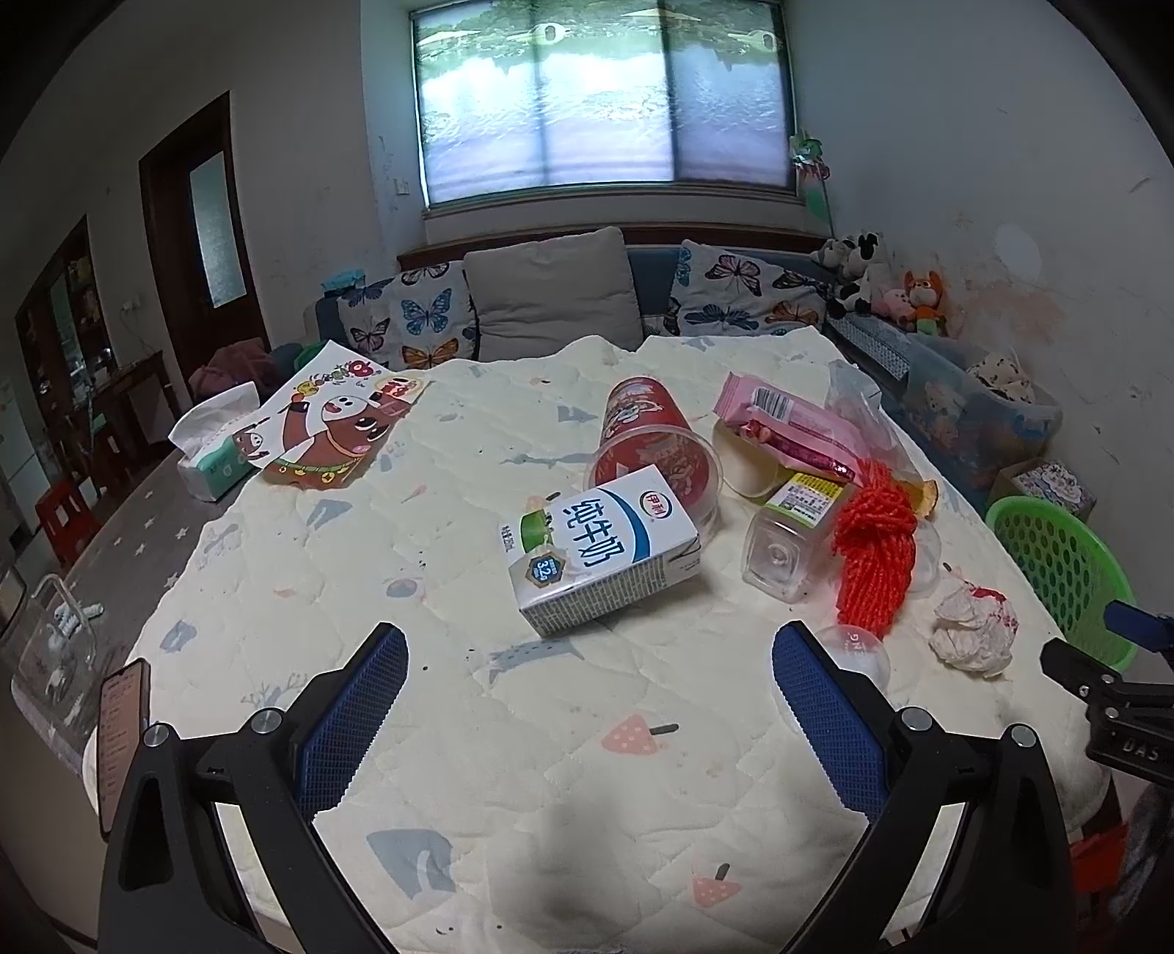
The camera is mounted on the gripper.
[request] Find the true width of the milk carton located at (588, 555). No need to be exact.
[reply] 3 inches
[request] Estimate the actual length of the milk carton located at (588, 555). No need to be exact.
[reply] 4 inches
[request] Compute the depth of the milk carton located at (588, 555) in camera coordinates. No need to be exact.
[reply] 10 inches
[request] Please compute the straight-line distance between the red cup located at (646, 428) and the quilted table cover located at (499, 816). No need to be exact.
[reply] 9 inches
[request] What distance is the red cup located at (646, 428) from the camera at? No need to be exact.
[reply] 11 inches
